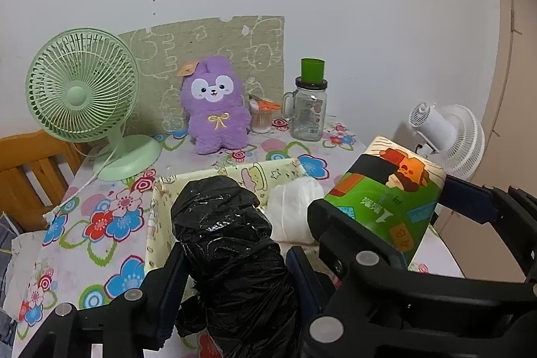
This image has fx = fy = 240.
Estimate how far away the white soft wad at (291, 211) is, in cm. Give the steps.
Actual span ≈ 7.3 cm
Edge pixels: (285, 243), (299, 178)
Span in pixels = √((299 - 285)² + (243 - 178)²) = 66 px
Depth = focal length × actual span / span in pixels = 240 × 7.3 / 66 = 26.5 cm
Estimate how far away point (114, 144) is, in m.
0.494
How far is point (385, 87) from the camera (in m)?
0.620
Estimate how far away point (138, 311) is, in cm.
6.5
